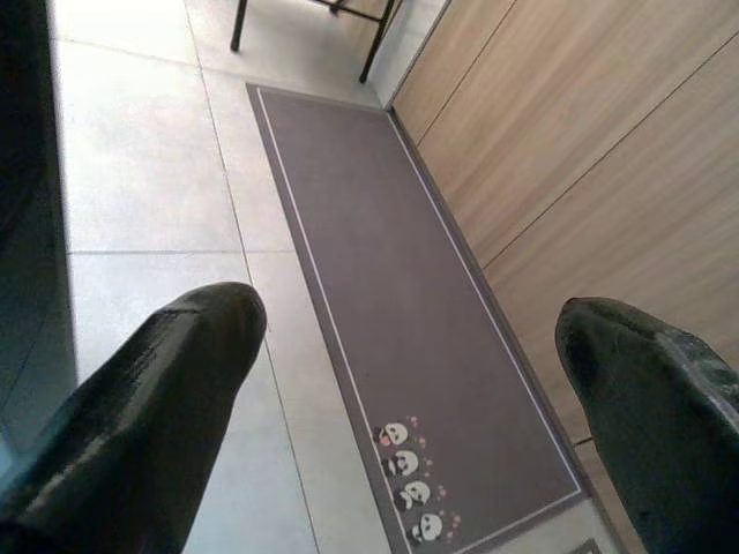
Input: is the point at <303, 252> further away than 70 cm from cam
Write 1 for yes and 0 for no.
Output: 1
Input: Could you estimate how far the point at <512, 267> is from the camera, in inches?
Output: 44.3 in
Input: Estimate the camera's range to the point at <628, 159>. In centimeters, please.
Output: 87.4 cm
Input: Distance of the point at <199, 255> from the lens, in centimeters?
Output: 84.6 cm
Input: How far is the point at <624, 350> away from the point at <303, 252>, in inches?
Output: 36.3 in
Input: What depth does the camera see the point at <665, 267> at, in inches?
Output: 33.1 in
